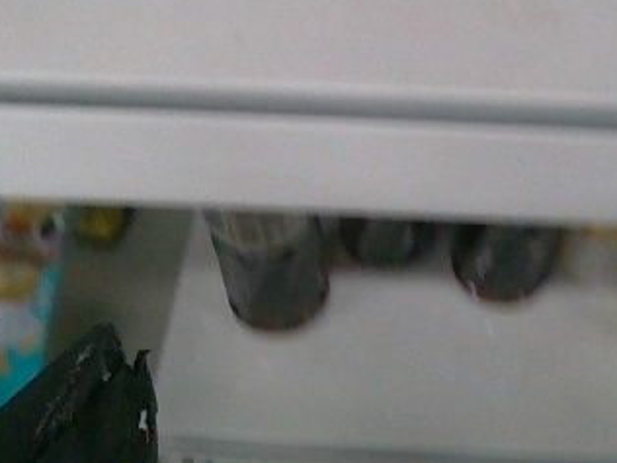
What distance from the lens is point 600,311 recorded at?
50.6 centimetres

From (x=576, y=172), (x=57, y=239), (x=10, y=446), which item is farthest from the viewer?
(x=57, y=239)

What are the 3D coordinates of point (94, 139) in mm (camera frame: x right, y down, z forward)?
(-61, -27, 227)

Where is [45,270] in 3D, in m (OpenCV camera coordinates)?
(-0.147, 0.021, 0.455)

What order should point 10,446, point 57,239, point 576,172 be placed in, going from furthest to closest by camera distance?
1. point 57,239
2. point 576,172
3. point 10,446

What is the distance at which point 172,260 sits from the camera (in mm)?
565

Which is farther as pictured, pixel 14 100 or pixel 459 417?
pixel 459 417

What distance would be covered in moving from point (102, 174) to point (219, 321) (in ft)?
0.997

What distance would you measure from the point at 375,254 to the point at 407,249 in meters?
0.022

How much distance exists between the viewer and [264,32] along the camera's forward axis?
0.240 meters

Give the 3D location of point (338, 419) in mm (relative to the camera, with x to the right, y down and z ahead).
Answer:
(18, 114, 491)

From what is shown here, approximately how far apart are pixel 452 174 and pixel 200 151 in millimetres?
71

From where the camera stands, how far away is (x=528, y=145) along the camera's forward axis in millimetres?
210

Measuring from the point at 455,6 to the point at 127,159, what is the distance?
0.362 feet

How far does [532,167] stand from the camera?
0.212 m

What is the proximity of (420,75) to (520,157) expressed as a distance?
0.128 ft

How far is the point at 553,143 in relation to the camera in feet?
0.685

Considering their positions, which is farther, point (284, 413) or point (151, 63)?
point (284, 413)

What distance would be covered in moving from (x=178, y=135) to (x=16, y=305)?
259 mm

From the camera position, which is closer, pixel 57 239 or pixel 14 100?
pixel 14 100

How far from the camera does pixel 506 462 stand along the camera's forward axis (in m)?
0.472

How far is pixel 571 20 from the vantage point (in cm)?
23.2

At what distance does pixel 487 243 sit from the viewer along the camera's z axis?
46.0cm
